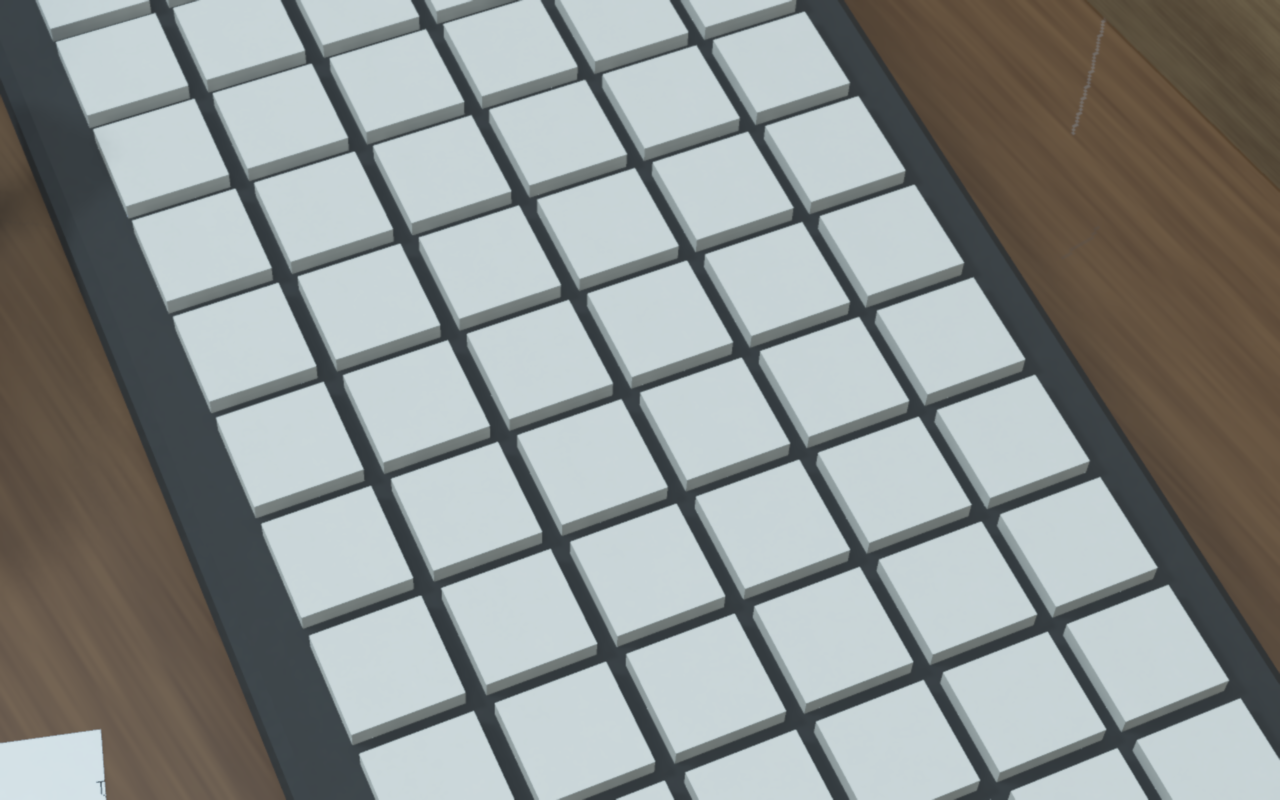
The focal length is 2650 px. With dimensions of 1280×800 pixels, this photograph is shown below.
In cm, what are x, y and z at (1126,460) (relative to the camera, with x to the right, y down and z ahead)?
(7.0, 0.9, 37.9)

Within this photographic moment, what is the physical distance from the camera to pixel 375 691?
350 mm

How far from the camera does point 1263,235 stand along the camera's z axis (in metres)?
0.421

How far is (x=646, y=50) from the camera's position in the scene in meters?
0.417

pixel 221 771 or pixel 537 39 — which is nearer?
pixel 221 771

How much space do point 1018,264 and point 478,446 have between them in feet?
0.313

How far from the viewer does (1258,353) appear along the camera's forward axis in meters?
0.408

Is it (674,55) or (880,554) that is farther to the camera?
(674,55)

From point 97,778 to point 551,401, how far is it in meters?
0.082

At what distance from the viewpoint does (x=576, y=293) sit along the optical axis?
1.287ft

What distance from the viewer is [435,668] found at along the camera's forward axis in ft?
1.157

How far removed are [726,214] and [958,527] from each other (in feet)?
0.201

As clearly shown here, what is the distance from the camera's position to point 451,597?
359 mm

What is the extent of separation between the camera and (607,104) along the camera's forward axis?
16.26 inches

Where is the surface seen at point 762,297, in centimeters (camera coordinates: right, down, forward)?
(1.8, -1.5, 38.9)

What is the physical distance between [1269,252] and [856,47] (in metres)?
0.073

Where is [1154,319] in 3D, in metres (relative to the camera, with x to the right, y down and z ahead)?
(0.080, -0.012, 0.411)

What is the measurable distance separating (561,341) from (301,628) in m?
0.058

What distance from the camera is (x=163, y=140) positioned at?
0.402m

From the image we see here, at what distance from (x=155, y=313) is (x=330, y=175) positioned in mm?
34

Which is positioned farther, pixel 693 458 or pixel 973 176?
pixel 973 176
